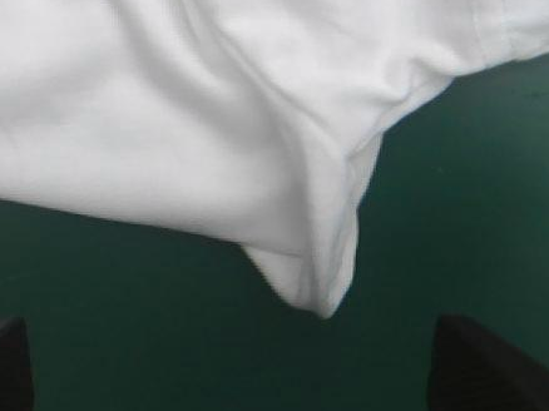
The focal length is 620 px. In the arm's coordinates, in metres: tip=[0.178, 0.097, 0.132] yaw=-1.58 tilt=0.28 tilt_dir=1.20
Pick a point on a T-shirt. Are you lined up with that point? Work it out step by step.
T-shirt: pixel (133, 77)
Spot straight below the gripper: (272, 268)
Offset right in the picture ≈ -0.041 m
Offset up in the picture ≈ 0.050 m
Picture right, in the arm's axes = (cos(yaw), sin(yaw)) = (cos(-1.58), sin(-1.58)) = (-0.009, -1.000)
Picture up, in the arm's axes = (-sin(yaw), cos(yaw)) = (1.000, -0.009)
Move = offset right × picture right + offset up × picture up = -0.041 × (-0.009, -1.000) + 0.050 × (1.000, -0.009) = (0.050, 0.041) m
Goal = tip + move = (0.178, 0.097) + (0.050, 0.041) = (0.228, 0.138) m
Distance to move = √(0.050² + 0.041²) = 0.065 m
Lined up (within 0.02 m)? 0.065 ≥ 0.02, so no
